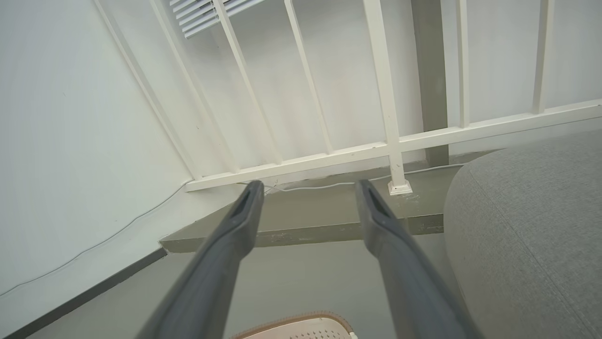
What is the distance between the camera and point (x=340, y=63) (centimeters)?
86.2 cm
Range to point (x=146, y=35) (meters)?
0.778 m
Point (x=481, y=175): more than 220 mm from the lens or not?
Yep
